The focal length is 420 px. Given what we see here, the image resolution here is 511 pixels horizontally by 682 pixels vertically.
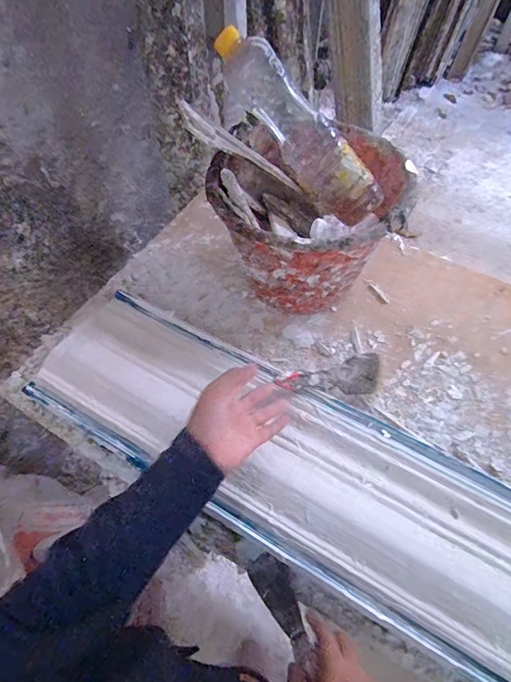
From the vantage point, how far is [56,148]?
2.552ft

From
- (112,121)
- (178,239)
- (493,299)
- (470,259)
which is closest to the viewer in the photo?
(493,299)

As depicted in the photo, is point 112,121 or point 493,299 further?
point 112,121

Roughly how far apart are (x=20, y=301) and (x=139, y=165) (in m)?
0.438

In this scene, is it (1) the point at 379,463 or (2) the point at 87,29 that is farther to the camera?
(2) the point at 87,29

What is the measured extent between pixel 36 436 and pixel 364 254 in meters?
1.017

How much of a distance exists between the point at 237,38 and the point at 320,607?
0.715 meters

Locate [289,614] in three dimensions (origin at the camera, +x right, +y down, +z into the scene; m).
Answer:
(0.037, 0.301, 0.455)

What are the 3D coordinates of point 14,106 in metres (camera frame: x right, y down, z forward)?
(-0.391, -0.380, 0.677)

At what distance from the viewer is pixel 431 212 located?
201.7 cm

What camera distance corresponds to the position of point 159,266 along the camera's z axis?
2.457 feet

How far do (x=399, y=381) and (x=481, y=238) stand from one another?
155.8 centimetres

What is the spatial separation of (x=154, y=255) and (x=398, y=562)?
1.984 feet

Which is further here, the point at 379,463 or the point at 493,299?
the point at 493,299

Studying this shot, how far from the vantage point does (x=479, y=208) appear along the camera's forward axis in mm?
2044

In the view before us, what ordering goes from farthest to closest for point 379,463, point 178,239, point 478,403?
point 178,239 → point 478,403 → point 379,463

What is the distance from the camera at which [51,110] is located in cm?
73.5

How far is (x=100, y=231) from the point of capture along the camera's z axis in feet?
3.252

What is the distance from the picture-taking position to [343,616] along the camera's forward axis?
465 millimetres

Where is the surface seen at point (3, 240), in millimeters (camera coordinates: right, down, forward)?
(-459, -183, 760)

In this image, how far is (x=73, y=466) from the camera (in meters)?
1.245

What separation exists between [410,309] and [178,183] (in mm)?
547

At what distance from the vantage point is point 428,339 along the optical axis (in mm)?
673
